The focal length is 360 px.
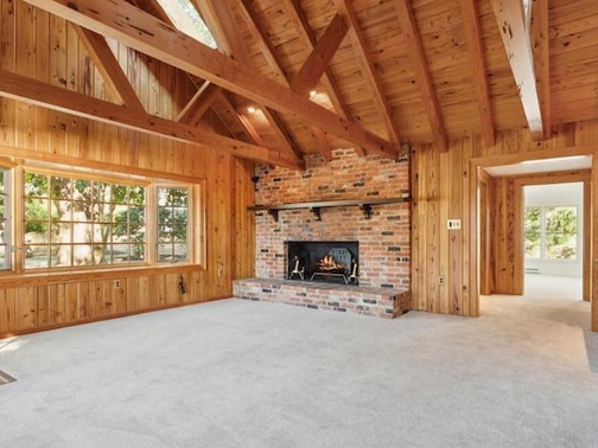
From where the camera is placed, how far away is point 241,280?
6.50 meters

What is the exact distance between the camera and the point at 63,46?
4.55 m

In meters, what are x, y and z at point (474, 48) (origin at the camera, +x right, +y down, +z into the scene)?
(1.74, -1.74, 3.61)

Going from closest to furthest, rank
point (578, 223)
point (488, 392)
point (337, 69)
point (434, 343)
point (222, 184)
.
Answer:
point (488, 392), point (434, 343), point (337, 69), point (222, 184), point (578, 223)

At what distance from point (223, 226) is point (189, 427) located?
451 centimetres

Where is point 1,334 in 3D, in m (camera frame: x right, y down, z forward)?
(-3.21, 1.20, 4.00)

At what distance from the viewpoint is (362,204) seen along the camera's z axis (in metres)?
5.47

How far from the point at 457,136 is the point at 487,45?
4.68 feet

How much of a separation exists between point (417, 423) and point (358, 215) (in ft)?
13.0

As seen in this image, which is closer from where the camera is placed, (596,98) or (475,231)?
(596,98)

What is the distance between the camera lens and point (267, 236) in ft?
22.4

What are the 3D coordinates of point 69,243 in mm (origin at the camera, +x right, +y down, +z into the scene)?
(-2932, 255, 4739)

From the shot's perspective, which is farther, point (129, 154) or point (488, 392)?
point (129, 154)

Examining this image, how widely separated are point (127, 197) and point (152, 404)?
369 cm

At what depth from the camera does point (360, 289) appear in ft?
16.9

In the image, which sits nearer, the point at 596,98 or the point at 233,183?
the point at 596,98

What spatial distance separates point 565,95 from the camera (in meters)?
3.98

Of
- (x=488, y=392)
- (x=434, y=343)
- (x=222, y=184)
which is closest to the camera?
(x=488, y=392)

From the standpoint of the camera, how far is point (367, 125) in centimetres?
536

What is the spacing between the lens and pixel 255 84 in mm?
3088

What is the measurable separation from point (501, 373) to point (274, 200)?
473 cm

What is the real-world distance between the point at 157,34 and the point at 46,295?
11.5 ft

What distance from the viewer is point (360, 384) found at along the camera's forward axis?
2.60 m
